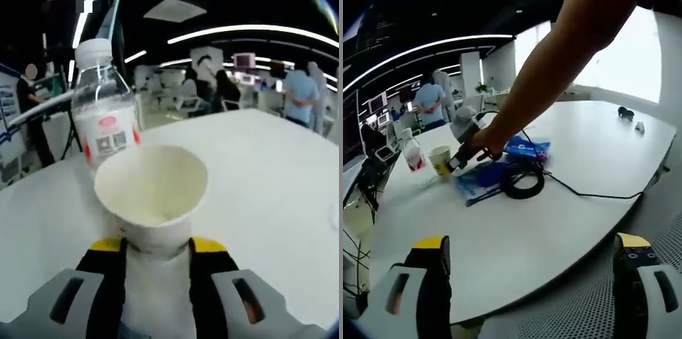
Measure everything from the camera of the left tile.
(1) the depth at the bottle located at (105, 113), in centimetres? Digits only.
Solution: 10
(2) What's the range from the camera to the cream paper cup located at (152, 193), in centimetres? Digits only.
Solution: 12
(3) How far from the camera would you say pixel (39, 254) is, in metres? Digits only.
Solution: 0.10
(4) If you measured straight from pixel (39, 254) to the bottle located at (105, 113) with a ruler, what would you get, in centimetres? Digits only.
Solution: 17
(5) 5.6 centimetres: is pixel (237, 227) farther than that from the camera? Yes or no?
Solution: yes
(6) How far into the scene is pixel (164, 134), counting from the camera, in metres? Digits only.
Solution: 0.36
